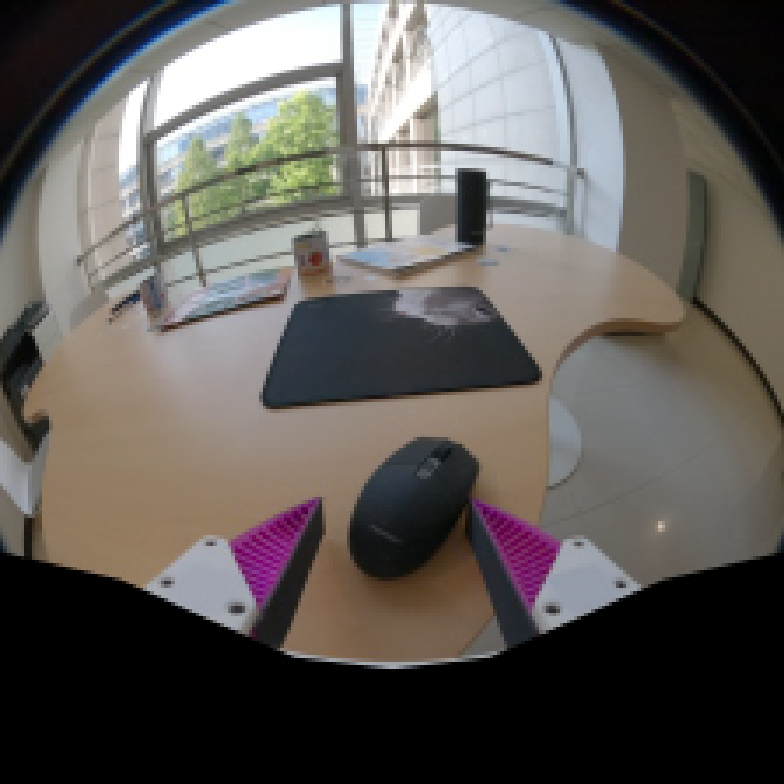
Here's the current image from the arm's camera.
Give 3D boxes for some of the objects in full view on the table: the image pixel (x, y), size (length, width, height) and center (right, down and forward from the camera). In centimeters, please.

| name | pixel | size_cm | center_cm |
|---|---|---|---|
| black computer mouse | [404, 512] | [9.9, 5.5, 4.7] | [1.5, 7.1, 18.1] |

